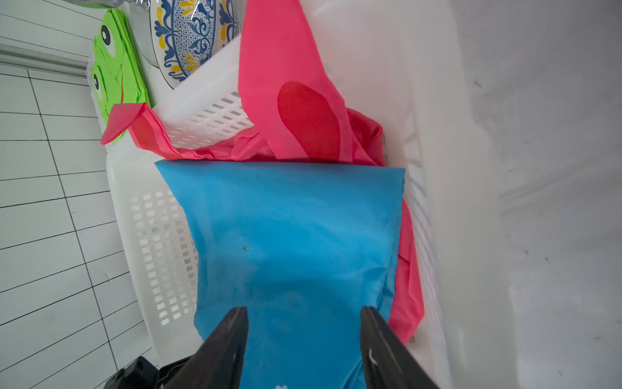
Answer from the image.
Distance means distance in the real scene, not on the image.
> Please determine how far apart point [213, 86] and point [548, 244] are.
21.7 centimeters
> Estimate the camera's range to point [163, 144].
17.7 centimeters
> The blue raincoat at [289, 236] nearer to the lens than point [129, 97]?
Yep
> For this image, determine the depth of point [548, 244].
13.0 centimeters
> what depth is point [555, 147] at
12.1 centimeters
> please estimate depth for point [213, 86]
12.6 centimeters
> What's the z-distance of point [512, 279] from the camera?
14.2 centimeters
